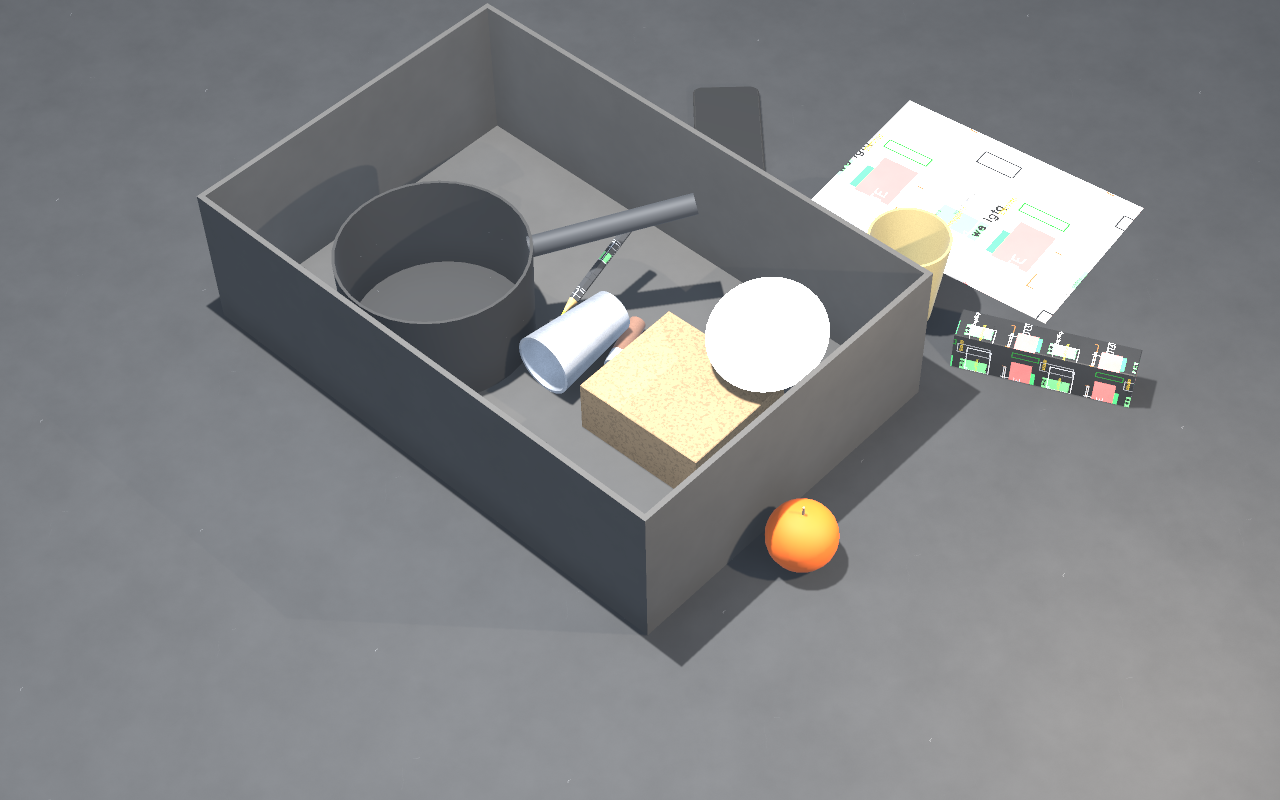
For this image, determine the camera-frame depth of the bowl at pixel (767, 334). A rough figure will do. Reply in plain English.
Roughly 2.1 meters.

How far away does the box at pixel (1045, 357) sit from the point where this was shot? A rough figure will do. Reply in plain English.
About 2.2 meters.

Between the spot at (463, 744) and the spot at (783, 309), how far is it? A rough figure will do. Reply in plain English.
Around 0.5 meters, point to point.

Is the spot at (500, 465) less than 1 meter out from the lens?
no

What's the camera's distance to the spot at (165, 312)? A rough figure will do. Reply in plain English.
Estimated at 2.3 meters.

